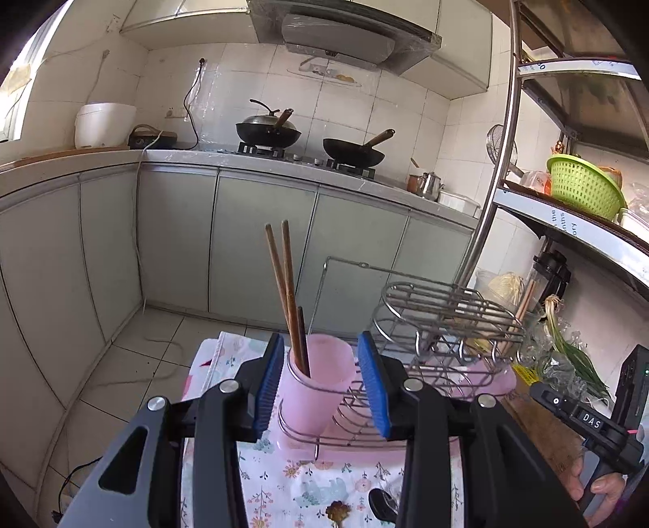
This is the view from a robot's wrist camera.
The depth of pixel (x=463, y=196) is 1.015 m.
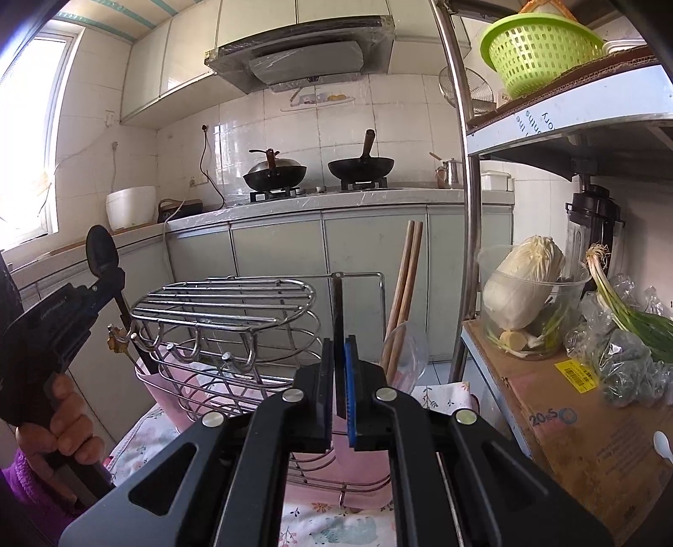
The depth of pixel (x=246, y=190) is 1.508 m.
